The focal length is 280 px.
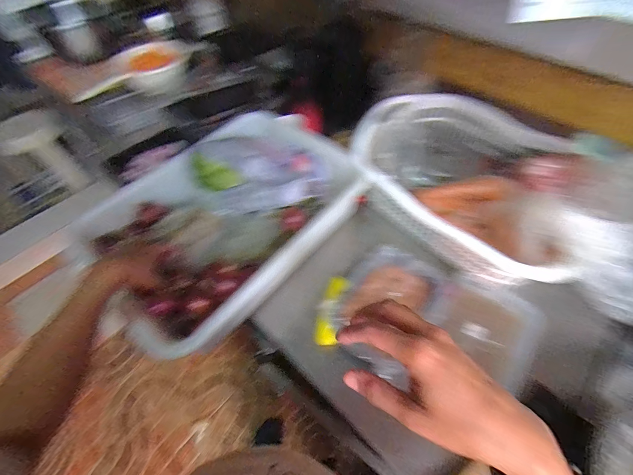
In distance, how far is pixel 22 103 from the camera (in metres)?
1.42

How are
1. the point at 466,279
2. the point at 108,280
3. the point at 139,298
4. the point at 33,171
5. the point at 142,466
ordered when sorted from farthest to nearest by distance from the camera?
the point at 33,171, the point at 142,466, the point at 466,279, the point at 139,298, the point at 108,280

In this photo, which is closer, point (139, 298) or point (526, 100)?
point (139, 298)

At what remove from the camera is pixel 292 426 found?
3.547 ft

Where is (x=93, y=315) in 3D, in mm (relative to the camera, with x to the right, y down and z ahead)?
(-283, 99, 355)

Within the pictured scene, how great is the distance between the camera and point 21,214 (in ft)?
5.35

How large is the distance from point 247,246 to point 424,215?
1.129ft

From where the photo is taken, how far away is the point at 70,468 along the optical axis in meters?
0.98

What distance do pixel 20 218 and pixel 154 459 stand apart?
156.0 cm

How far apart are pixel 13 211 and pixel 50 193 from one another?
27.9 centimetres

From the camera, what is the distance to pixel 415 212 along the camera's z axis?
0.53 m

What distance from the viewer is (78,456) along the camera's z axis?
1.01m

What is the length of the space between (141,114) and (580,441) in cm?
121.8

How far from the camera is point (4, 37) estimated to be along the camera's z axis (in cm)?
79.3

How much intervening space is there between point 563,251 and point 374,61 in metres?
0.59

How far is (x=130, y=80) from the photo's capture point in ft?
2.60

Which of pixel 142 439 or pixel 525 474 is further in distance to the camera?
pixel 142 439

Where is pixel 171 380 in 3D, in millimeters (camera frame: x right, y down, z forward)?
(-608, 600, 1173)

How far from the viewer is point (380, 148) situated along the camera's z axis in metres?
0.58

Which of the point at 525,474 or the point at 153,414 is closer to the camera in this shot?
the point at 525,474

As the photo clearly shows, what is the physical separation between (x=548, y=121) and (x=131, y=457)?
1619 millimetres

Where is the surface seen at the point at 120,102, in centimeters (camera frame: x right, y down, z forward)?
(-56.5, -38.8, 80.4)

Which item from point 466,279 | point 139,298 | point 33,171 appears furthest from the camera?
point 33,171
